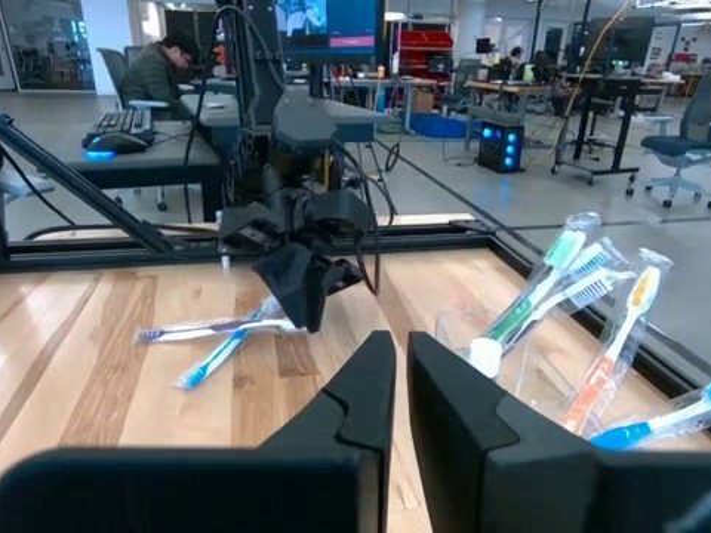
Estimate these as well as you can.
Q: which of point (83, 418) and point (291, 363) does the camera see from farther away
A: point (291, 363)
Q: If I drew a straight line from point (240, 308) to point (291, 363), how long would it be (m)? No need to be exact.
A: 0.13 m
Q: Please report how much more distance separates the camera from point (458, 132) than from point (240, 308). Answer in m. No need to be exact.
A: 5.08 m
Q: How far is point (399, 191) located from point (145, 175) (m)? No need to be exact.
A: 3.31 m
Q: Give the range difference of point (554, 40) relative to point (399, 191). Answer in m. No need to be exact.
A: 0.85 m
Q: Along the viewing direction, how far away is point (145, 175) (m)? No need to be exact.
A: 1.01 m
Q: In three-dimensional space, how far apart are point (83, 418) and point (554, 40) (m)? No need to be exact.
A: 5.74 m
